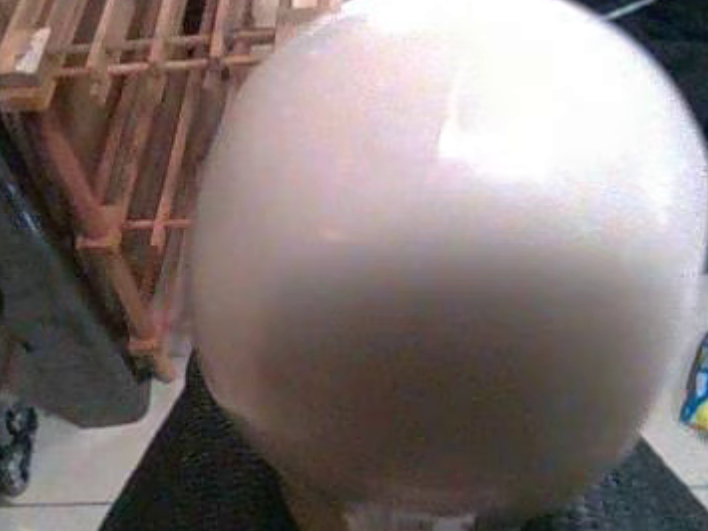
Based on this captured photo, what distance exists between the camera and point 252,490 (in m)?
0.065

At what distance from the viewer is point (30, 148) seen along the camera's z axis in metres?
0.636

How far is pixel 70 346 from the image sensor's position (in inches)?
31.54

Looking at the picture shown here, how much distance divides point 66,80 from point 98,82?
47mm

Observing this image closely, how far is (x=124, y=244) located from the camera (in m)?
0.778

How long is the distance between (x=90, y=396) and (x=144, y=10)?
0.439 metres

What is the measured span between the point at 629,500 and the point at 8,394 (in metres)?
0.993

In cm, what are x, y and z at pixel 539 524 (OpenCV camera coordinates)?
(1.5, 2.1, 6.7)

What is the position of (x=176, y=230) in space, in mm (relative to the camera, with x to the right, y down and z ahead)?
(-171, -33, 766)

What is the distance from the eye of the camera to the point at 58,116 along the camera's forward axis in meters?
0.633

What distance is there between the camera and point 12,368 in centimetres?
96.7

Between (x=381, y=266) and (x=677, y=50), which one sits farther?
(x=677, y=50)

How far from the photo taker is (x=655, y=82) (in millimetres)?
66

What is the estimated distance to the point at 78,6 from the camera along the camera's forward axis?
2.068 ft

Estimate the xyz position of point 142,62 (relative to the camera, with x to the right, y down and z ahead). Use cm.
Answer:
(-15.8, -15.0, 59.4)

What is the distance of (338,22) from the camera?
0.065 m

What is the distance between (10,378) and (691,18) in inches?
33.37

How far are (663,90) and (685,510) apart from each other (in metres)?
0.034

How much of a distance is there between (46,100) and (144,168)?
7.79 inches

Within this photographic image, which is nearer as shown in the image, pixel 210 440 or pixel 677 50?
pixel 210 440

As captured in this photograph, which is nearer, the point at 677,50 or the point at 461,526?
the point at 461,526
